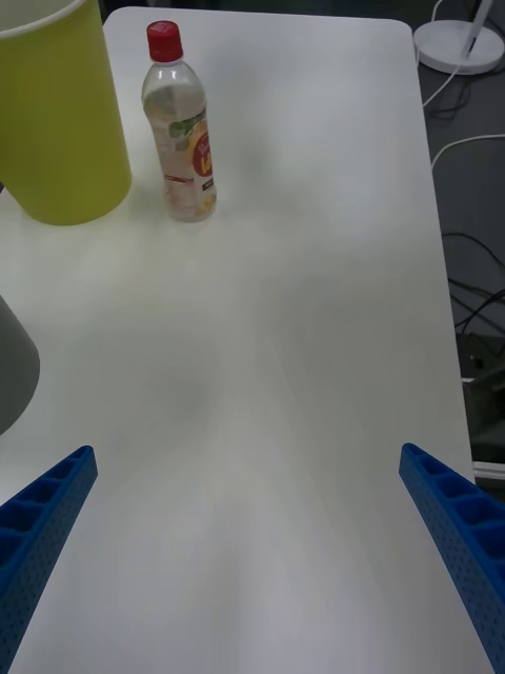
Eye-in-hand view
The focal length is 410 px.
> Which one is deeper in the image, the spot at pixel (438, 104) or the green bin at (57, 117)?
The spot at pixel (438, 104).
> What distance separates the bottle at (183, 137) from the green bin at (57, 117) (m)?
0.127 meters.
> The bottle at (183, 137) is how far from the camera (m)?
0.433 meters.
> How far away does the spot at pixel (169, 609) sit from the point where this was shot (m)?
0.333 meters.
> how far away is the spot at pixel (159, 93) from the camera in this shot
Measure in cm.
40.2 centimeters.
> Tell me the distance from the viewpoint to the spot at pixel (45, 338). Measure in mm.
458 millimeters.
